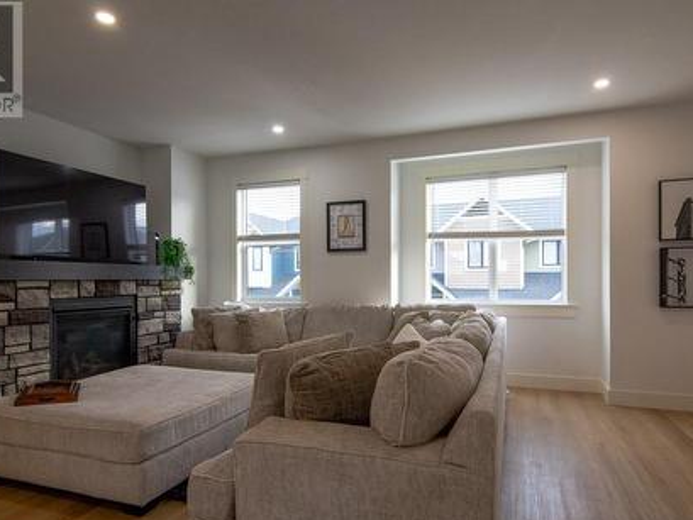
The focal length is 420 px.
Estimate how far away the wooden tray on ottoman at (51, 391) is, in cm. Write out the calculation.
Endpoints: (16, 394), (80, 390)
Real size ≈ 34.7 cm
Size in pixels = √((80 − 16)² + (394 − 390)²) = 64 px
Depth = focal length × real size ÷ size in pixels = 420 × 34.7 ÷ 64 = 227.7 cm
